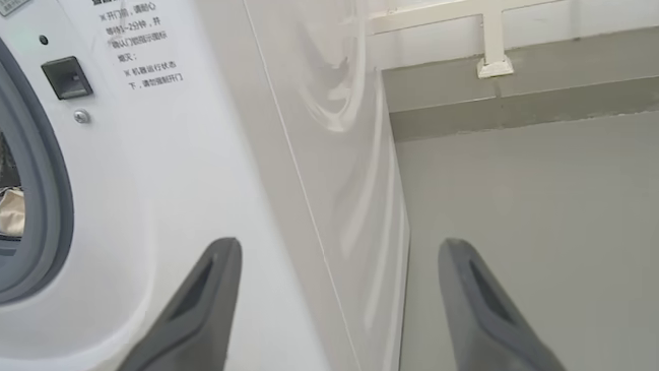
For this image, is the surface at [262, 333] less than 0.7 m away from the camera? Yes.
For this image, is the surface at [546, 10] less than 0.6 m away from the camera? No.
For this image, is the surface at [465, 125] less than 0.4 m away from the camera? No.
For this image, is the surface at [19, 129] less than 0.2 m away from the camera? No.
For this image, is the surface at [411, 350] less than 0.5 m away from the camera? No.
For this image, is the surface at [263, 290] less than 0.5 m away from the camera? Yes.
